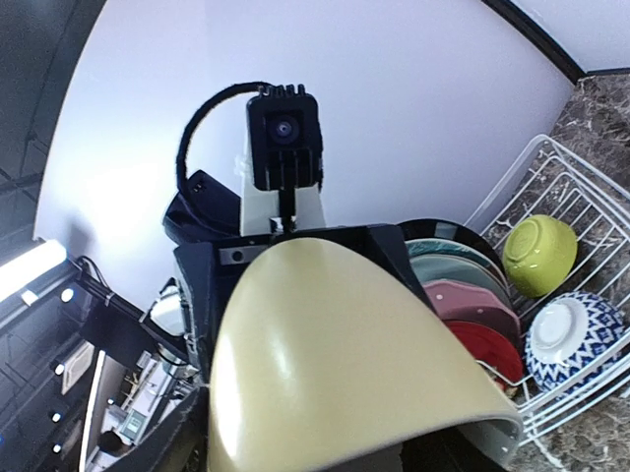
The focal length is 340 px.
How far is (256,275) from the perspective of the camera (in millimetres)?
115

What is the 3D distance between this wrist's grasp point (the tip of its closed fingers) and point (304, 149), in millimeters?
123

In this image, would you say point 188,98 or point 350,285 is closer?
point 350,285

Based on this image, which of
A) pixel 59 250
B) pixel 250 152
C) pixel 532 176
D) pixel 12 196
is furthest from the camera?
pixel 12 196

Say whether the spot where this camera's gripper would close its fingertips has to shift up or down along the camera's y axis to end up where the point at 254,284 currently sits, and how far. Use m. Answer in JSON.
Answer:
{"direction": "up", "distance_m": 0.036}

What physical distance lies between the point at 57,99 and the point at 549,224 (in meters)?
3.529

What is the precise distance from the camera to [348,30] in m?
0.526

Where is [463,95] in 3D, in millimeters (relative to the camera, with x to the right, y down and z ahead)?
(295, -264, 548)

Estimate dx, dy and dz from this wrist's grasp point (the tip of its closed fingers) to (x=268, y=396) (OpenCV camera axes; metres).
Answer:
(-0.008, -0.018, -0.028)

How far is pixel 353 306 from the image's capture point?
8.7cm

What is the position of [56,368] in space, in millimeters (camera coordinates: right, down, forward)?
(-3631, 1916, 3736)

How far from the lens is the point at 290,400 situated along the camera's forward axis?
0.203ft

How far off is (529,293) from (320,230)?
1.094 ft

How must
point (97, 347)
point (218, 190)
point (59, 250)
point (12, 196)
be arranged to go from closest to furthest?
point (218, 190)
point (59, 250)
point (97, 347)
point (12, 196)

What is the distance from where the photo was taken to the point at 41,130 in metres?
2.368

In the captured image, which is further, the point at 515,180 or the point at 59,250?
the point at 59,250

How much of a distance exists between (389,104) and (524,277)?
37.9 centimetres

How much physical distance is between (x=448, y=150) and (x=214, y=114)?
449mm

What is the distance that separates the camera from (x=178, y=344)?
1.559 ft

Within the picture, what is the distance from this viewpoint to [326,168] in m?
0.619

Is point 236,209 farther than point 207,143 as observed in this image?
No

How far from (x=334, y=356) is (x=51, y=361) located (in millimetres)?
5597

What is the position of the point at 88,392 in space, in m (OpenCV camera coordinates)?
(-3.546, 2.542, 4.309)

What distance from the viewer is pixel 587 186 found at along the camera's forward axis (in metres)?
0.361

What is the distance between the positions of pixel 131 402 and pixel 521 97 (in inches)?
165.38

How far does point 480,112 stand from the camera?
1.821ft

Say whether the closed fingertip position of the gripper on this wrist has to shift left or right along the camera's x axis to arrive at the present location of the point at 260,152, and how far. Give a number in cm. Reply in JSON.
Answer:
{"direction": "left", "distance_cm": 2.3}
